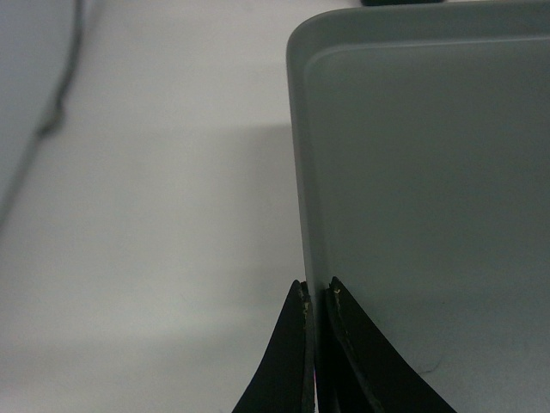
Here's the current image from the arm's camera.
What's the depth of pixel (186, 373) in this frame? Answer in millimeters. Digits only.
172
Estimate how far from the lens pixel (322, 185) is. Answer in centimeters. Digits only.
12.8
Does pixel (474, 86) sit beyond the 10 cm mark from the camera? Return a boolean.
True
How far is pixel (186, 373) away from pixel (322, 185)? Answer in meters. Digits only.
0.119
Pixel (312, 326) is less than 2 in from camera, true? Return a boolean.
False
